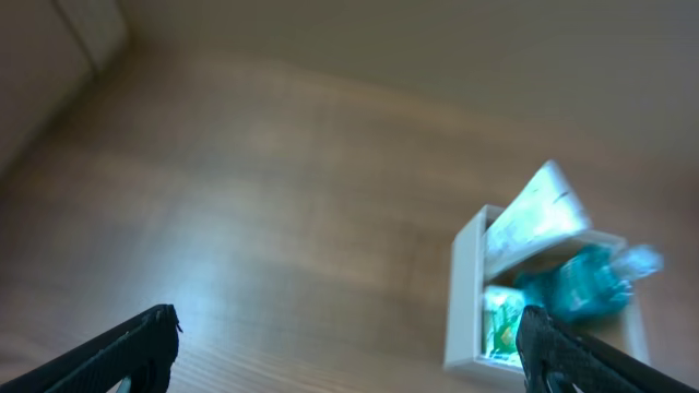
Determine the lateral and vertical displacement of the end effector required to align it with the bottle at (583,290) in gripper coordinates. 27.8 cm to the right, 21.2 cm down
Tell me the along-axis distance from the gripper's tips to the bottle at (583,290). about 25.6 cm
